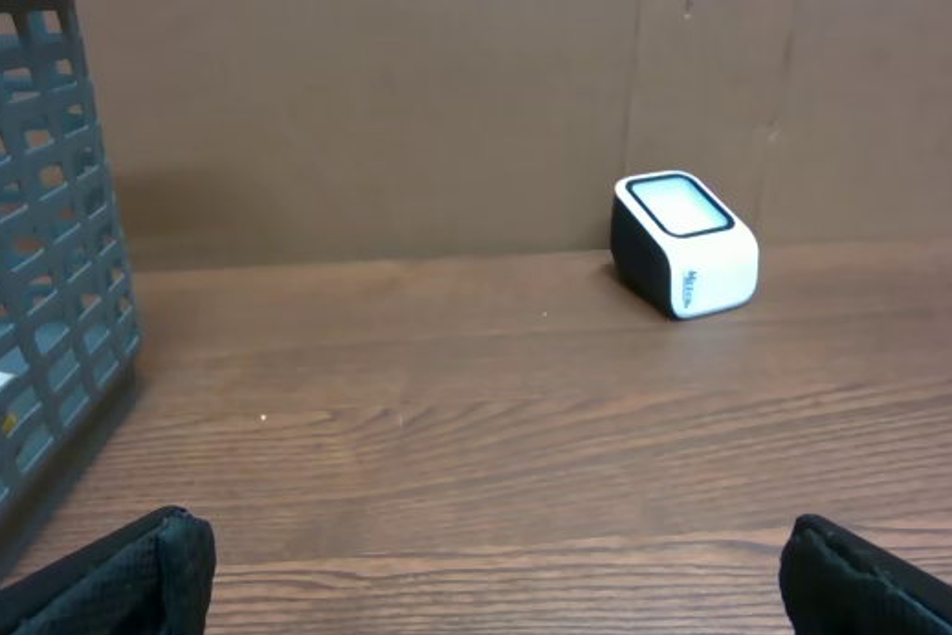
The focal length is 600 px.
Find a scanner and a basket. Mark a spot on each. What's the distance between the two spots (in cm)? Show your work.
Scanner: pixel (686, 245), depth ≈ 47.5 cm
Basket: pixel (11, 276), depth ≈ 27.5 cm
Gap across the image ≈ 38.2 cm
Depth gap = 47.5 - 27.5 = 20.0 cm
Total distance = sqrt(gap across the image^2 + depth gap^2) = sqrt(38.2^2 + 20.0^2) = 43.1 cm
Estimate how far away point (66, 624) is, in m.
0.067
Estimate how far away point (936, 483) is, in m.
0.329
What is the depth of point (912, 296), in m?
0.517
